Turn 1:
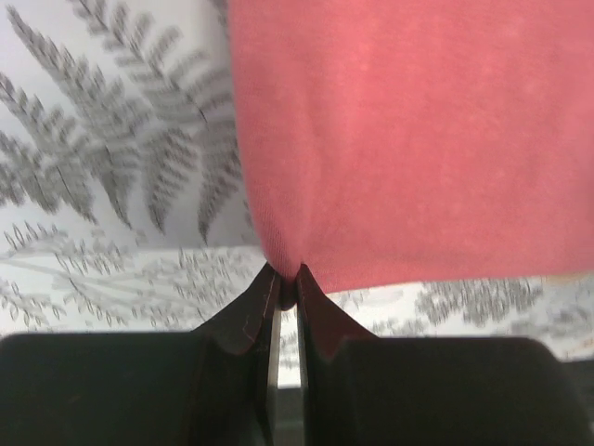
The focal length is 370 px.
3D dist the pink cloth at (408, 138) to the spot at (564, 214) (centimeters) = 8.6
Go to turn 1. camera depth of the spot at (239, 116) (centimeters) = 12.1
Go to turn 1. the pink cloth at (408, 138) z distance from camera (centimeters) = 13.2
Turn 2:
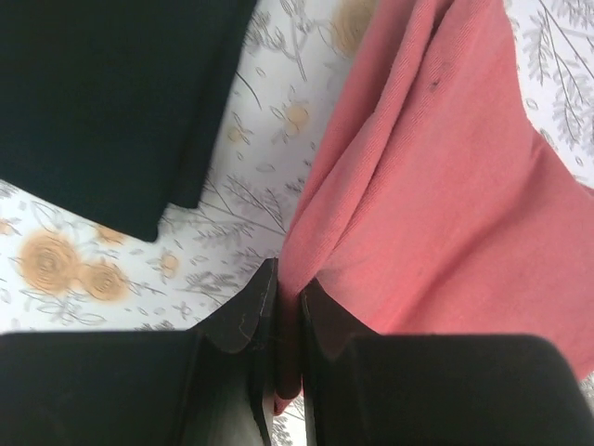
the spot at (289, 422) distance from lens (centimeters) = 26.6
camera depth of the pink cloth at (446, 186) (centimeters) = 19.5
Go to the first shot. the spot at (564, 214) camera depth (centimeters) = 15.9
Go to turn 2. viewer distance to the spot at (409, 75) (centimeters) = 14.9
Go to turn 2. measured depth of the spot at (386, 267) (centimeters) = 19.3
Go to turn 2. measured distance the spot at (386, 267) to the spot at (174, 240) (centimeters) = 14.2
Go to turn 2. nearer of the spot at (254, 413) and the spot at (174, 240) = spot at (254, 413)
